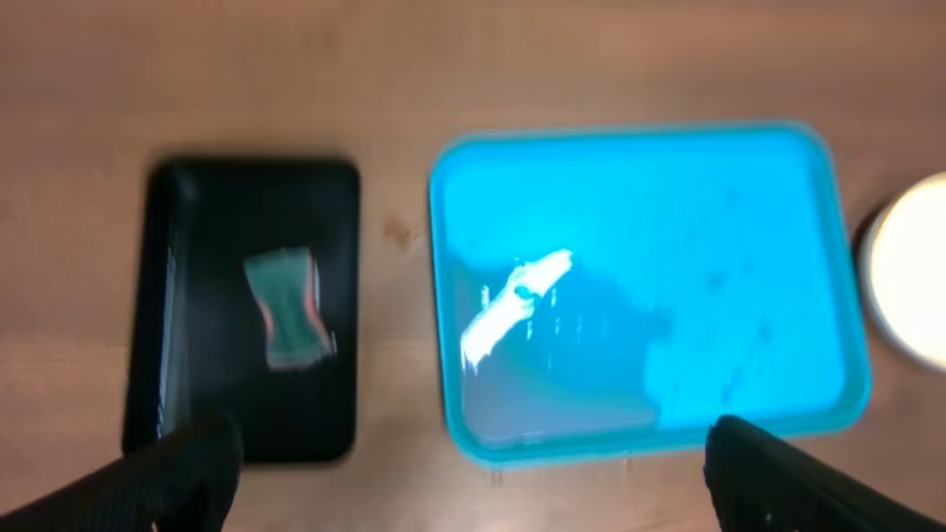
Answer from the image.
need to line the fingers up with the black tray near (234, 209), which way, left or right? Tell me briefly. -> Confirmed: left.
find the forward offset of the black tray from the fingertips along the approach axis
Tell me briefly. -> 35.9 cm forward.
